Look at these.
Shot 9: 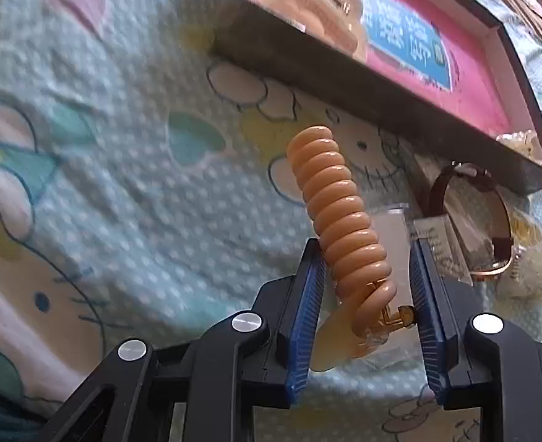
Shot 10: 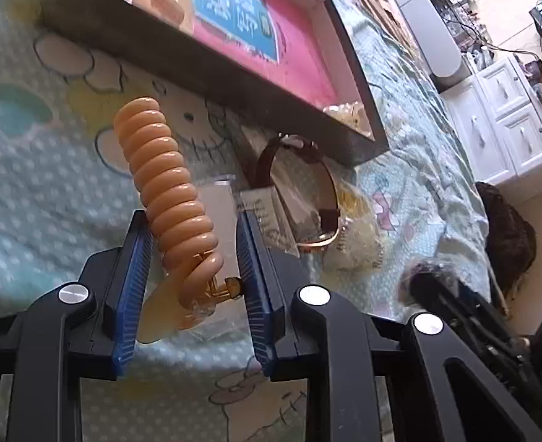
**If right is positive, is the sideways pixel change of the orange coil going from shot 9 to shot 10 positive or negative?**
Negative

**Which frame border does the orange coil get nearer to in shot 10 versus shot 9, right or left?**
Left

